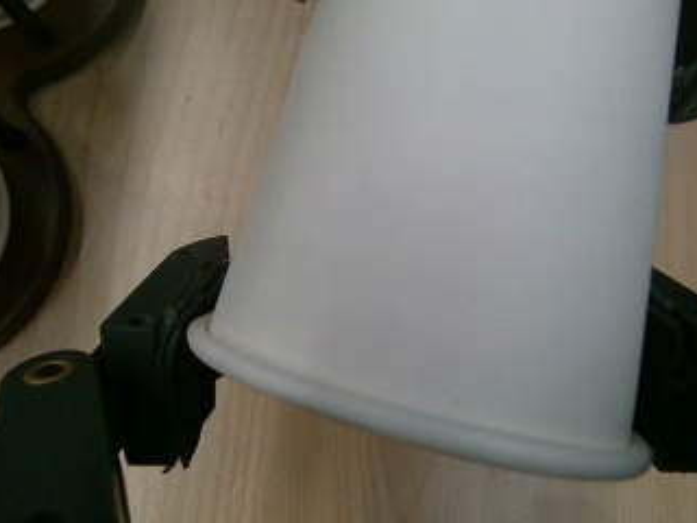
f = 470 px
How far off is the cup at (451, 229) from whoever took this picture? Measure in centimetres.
5.0cm
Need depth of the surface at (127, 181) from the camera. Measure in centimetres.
16.9cm
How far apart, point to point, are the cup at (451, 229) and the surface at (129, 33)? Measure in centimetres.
18.0cm
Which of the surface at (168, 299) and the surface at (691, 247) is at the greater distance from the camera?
The surface at (691, 247)
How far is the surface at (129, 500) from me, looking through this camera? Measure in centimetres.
15.0cm
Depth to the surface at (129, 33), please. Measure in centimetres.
17.9cm
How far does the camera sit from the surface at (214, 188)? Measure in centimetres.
17.2cm
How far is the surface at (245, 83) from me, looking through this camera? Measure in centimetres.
18.0cm
